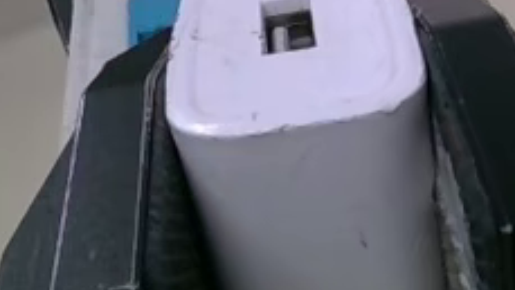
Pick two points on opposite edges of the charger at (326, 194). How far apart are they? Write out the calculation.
Real size ~ 2.0 cm
Edge pixels: (201, 211), (432, 181)
Size in the image = sqrt((432 - 201)**2 + (211 - 181)**2) = 233 px
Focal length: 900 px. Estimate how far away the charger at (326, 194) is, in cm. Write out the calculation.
Distance = focal length * real size / size in the image = 900 * 2.0 / 233 = 7.7 cm
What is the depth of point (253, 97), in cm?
7.5
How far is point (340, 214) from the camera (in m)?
0.074
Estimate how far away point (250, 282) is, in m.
0.078
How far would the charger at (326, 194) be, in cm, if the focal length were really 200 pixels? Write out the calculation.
Distance = focal length * real size / size in the image = 200 * 2.0 / 233 = 1.7 cm
